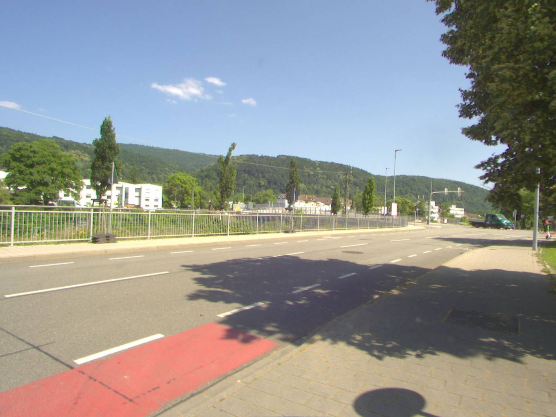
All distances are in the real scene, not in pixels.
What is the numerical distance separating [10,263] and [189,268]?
4.38 meters

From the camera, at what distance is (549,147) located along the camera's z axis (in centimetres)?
339

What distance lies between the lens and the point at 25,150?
7654 cm

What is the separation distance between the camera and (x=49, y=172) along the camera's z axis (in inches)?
3077

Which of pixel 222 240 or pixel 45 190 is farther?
pixel 45 190

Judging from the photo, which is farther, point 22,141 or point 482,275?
point 22,141

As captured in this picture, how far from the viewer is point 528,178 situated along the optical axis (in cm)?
386

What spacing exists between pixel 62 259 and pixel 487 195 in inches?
402

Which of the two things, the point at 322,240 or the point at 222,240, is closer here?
the point at 222,240

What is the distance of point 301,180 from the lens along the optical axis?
26.6 meters

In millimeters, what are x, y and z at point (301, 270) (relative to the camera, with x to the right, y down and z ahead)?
(640, 1581, 9051)

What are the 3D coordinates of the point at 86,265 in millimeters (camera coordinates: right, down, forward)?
(-4669, 1338, 8511)

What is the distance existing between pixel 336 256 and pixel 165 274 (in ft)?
20.5

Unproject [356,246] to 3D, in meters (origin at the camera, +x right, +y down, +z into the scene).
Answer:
(3.70, 1.71, 15.97)

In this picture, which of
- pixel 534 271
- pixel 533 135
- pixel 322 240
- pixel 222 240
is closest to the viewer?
pixel 533 135

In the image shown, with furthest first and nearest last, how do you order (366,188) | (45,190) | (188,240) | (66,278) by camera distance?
(45,190)
(366,188)
(188,240)
(66,278)

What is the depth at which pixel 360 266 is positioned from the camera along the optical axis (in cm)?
1005

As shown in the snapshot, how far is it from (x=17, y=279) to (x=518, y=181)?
8.40m

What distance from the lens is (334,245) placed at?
52.0 ft

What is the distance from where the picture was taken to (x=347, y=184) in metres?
53.7

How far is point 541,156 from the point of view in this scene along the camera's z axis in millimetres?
3705

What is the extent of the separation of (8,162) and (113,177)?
8284 centimetres

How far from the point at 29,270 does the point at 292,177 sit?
66.2 ft
